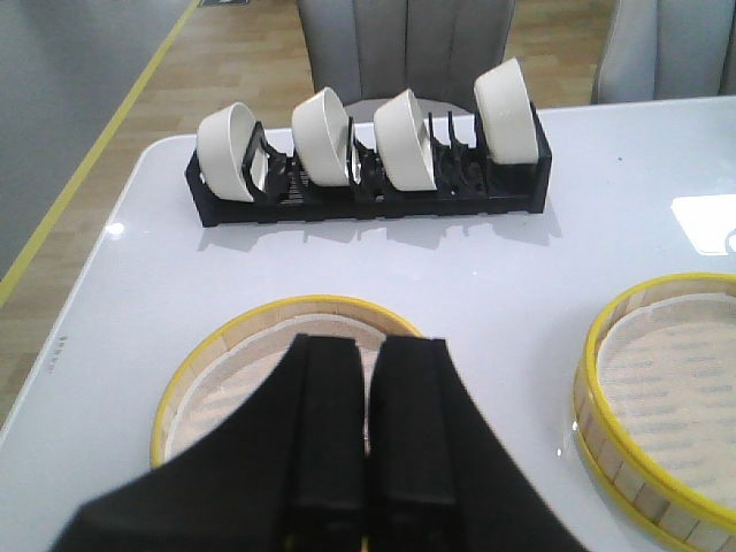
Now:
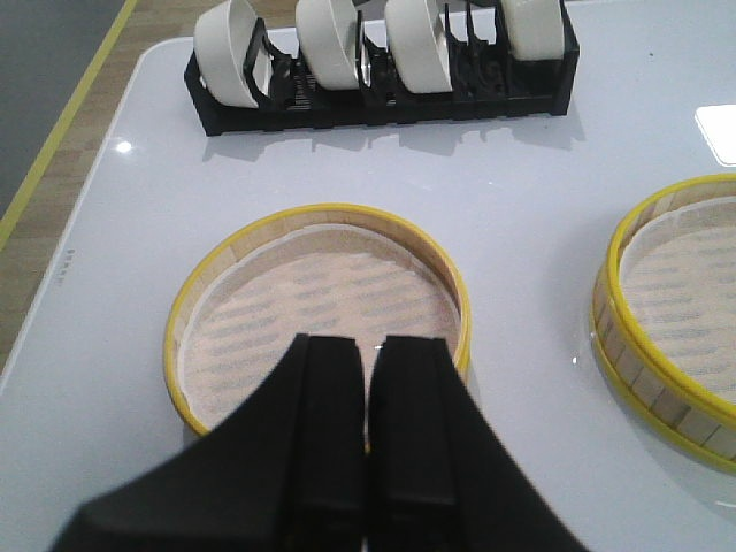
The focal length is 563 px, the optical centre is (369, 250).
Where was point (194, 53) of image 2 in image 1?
[196, 152]
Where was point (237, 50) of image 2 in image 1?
[236, 149]
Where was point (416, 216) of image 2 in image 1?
[403, 307]
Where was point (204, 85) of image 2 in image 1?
[203, 181]
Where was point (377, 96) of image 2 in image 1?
[366, 192]
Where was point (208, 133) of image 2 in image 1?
[205, 225]
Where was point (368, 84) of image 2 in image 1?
[358, 182]
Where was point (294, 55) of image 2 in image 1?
[290, 154]
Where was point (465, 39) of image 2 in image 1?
[447, 143]
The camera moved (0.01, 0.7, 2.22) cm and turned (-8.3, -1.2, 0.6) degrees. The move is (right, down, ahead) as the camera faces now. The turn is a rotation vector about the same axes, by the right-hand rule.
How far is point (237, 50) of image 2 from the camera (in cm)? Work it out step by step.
In image 1: (236, 149)
Lens distortion: small
Corrected for the turn = (236, 149) rotated by (8.3, 1.2, -0.6) degrees = (242, 64)
Shift in y = 64 - 50 = 14 px
Pixels from centre = 64 - 250 = -186 px
Depth = (focal length * move down - pixels from centre * move ahead) / shift = (563 * 0.7 - (-186) * 2.22) / 14 = (394.1 - (-412.92)) / 14 = 807.02 / 14 = 57.6 cm
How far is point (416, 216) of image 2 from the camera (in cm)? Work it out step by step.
In image 1: (403, 307)
Lens distortion: small
Corrected for the turn = (403, 307) rotated by (8.3, 1.2, -0.6) degrees = (415, 225)
Shift in y = 225 - 216 = 9 px, too small to triangulate
Estimated depth ~ 53.8 cm
